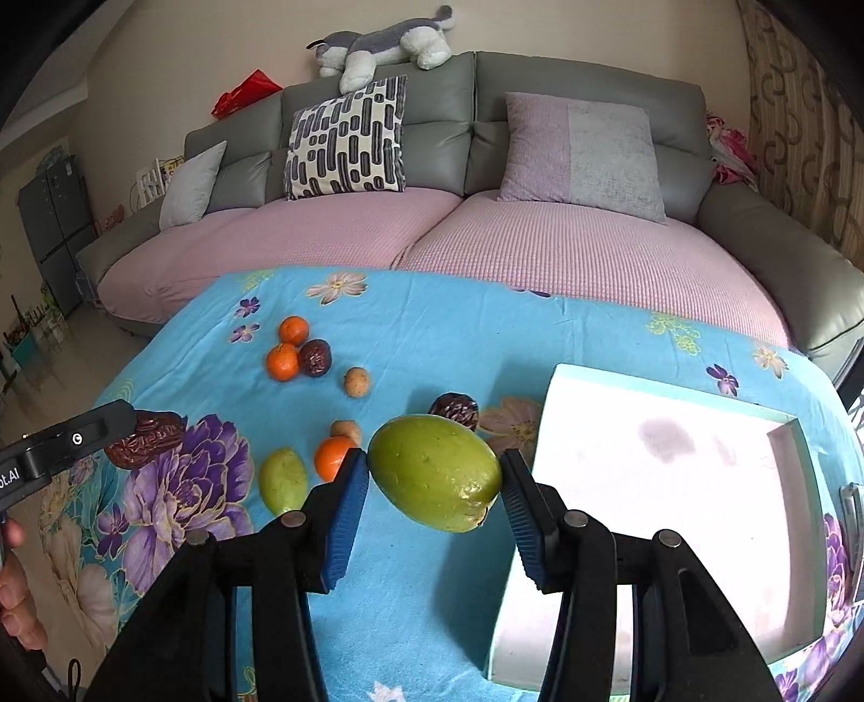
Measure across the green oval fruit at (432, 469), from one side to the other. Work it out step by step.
True size ≈ 3.6 cm
Opposite edges: (408, 516), (458, 423)
Size in the image = sqrt((458 - 408)^2 + (516 - 423)^2) = 106 px
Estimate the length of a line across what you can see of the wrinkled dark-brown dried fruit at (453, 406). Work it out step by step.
True size ≈ 3.3 cm
Opposite edges: (436, 399), (478, 416)
Size in the image = sqrt((478 - 436)^2 + (416 - 399)^2) = 45 px
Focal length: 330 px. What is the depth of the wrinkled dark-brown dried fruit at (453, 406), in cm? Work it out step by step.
Distance from the camera = focal length * true size / size in the image = 330 * 3.3 / 45 = 24.2 cm
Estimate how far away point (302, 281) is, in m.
0.441
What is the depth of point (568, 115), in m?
0.570
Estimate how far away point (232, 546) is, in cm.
6.7
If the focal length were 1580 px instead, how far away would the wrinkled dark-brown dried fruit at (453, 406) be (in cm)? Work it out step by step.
Distance from the camera = focal length * true size / size in the image = 1580 * 3.3 / 45 = 115.9 cm
